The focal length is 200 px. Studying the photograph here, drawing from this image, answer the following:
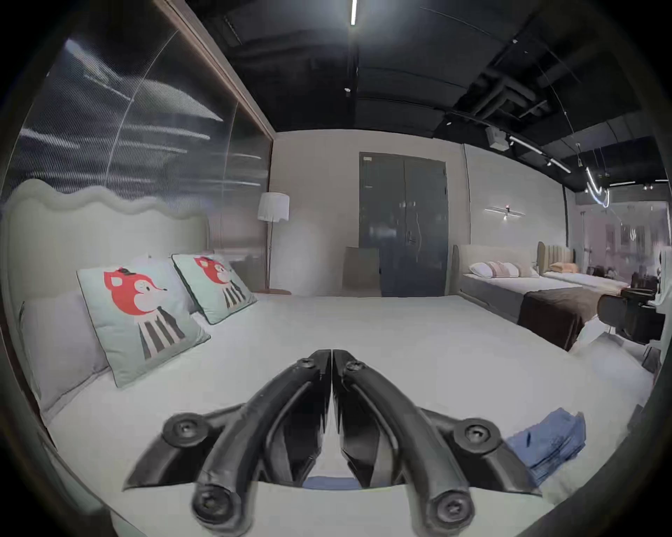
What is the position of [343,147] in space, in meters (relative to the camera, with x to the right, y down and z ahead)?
(0.102, -1.872, 2.720)

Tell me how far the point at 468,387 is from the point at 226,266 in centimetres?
124.9

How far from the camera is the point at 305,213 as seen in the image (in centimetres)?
282.1

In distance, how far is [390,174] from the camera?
108.61 inches

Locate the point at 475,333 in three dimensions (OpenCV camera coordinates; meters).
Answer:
(0.603, 0.282, 0.697)

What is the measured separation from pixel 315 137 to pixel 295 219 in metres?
1.377

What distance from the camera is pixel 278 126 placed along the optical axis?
2711 millimetres

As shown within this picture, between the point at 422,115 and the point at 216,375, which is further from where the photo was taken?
the point at 422,115

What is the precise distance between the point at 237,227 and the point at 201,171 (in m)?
0.798

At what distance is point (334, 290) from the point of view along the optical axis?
9.587 feet

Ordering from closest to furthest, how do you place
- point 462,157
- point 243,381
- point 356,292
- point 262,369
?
point 243,381 < point 262,369 < point 356,292 < point 462,157

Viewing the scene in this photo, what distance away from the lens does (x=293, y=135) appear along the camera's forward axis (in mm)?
2715

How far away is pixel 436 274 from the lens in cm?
292.0

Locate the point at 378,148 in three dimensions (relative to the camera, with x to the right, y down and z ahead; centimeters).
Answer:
(64.9, -186.7, 271.0)

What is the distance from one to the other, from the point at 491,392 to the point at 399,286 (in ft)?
8.755

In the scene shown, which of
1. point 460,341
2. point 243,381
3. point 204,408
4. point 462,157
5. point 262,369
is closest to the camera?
point 204,408

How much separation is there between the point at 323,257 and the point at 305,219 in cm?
62.1

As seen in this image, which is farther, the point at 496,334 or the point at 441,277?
the point at 441,277

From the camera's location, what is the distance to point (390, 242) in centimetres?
287.3

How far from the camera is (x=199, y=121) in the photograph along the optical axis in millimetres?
1077

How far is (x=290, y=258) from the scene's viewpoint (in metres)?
2.856

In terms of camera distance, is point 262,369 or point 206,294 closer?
point 262,369

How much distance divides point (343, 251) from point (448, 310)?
199.6 cm
